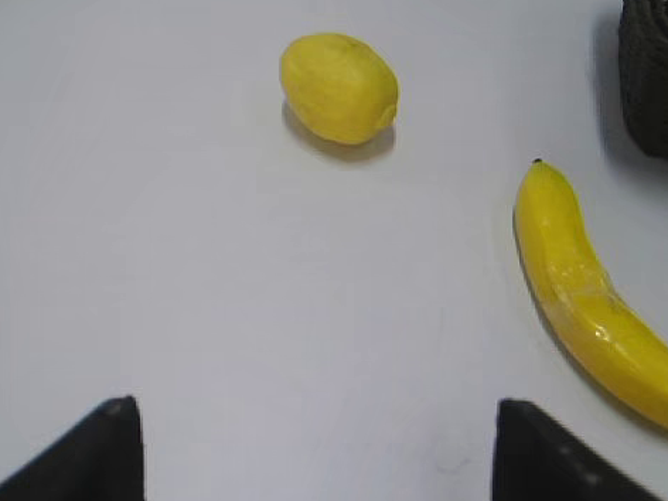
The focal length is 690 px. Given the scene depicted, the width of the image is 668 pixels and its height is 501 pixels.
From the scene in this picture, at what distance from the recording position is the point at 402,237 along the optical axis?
47.1 centimetres

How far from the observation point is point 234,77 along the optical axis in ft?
1.861

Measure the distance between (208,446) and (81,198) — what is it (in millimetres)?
202

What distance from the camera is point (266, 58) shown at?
23.06 inches

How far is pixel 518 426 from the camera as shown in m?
0.106

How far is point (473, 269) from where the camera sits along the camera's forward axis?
1.500 feet

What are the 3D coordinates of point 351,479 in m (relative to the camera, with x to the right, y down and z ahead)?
(0.009, 0.119, 0.361)

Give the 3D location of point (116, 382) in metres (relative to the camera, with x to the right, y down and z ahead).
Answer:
(-0.122, 0.074, 0.384)

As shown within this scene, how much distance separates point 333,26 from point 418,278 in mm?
281

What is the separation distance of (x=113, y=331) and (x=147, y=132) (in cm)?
17.6

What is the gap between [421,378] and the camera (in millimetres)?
402

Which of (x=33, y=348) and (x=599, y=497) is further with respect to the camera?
(x=33, y=348)

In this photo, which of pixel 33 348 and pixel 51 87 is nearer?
pixel 33 348

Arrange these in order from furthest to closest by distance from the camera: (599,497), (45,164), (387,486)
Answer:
(45,164)
(387,486)
(599,497)

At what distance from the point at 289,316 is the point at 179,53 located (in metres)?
0.278

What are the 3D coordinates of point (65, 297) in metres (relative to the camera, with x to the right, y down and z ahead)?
(-0.163, 0.029, 0.416)

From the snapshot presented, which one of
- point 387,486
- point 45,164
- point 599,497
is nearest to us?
point 599,497

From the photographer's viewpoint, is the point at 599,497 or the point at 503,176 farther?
the point at 503,176

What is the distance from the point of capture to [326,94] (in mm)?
459

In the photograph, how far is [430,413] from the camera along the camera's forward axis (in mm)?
388

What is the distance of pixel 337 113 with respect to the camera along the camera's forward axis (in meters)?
0.460

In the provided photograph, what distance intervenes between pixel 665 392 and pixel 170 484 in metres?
0.258

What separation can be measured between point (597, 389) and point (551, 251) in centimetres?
8.4
